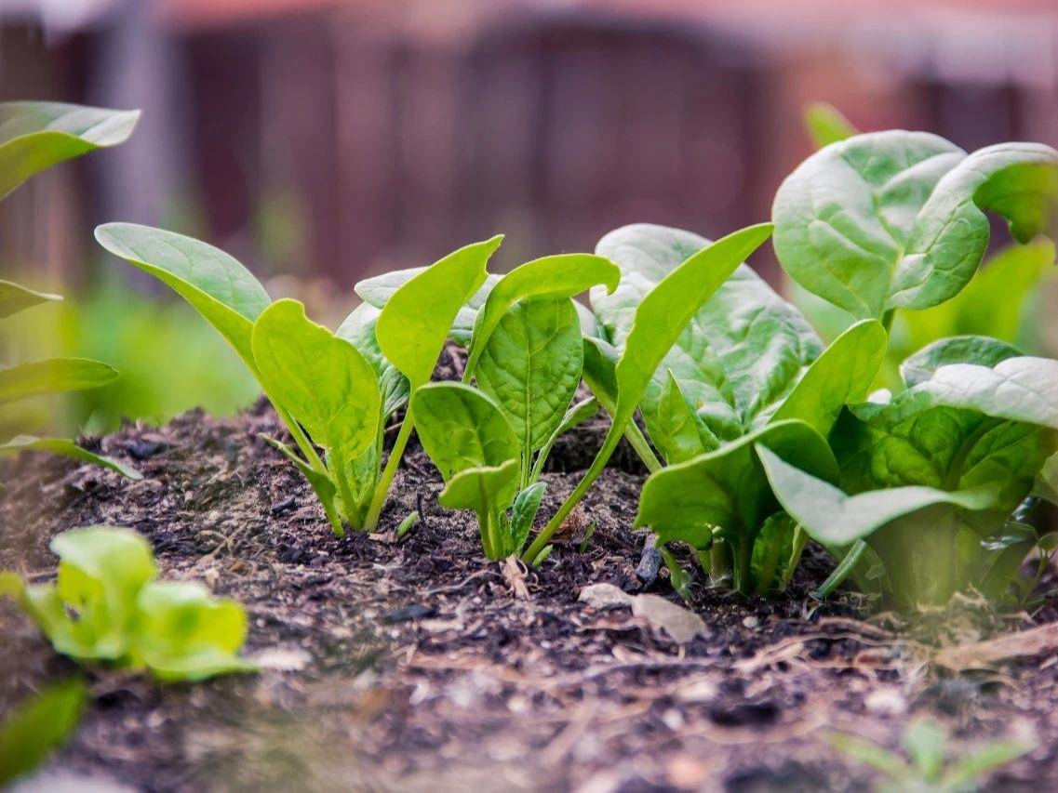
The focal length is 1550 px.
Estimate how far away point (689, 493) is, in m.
0.438
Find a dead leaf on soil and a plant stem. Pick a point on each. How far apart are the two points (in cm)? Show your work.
Dead leaf on soil: pixel (649, 611), depth: about 45.2 cm
Plant stem: pixel (388, 472), depth: about 48.9 cm
Gap across the image: about 8.8 cm
Depth gap = 48.9 - 45.2 = 3.7 cm
Straight-line distance = sqrt(gap across the image^2 + depth gap^2) = sqrt(8.8^2 + 3.7^2) = 9.5 cm
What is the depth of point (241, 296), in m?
0.487
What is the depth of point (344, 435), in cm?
47.0
